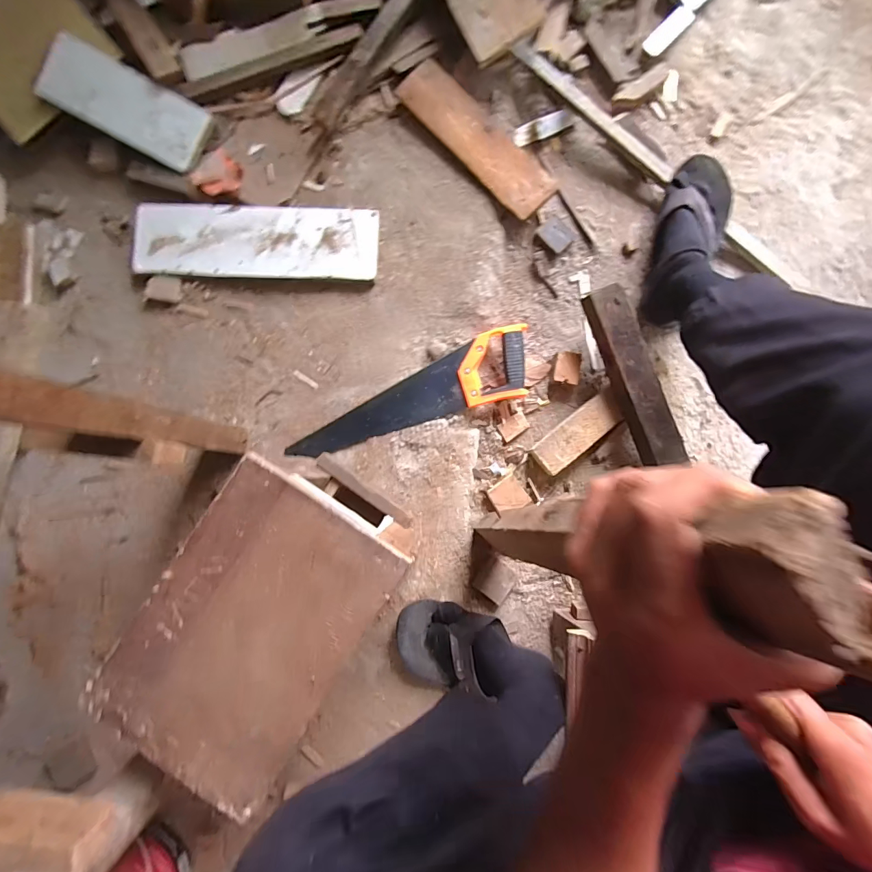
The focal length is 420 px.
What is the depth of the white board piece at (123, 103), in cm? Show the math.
Endpoints: (44, 61), (204, 148)
True size ≈ 29.9 cm
Apparent size = √((204 - 44)² + (148 - 61)²) = 182 px
Distance from the camera = focal length × true size / apparent size = 420 × 29.9 / 182 = 69.0 cm
